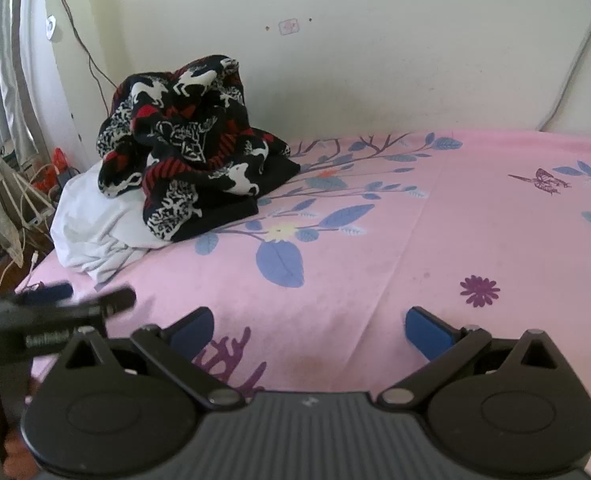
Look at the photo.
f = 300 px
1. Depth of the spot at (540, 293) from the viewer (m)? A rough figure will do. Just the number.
0.13
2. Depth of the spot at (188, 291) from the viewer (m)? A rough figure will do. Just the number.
0.23
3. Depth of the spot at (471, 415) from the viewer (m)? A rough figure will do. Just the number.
0.04
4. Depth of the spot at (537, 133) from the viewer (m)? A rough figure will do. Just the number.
0.29
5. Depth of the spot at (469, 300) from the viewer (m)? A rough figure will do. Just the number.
0.15
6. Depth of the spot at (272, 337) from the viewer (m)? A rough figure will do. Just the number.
0.17
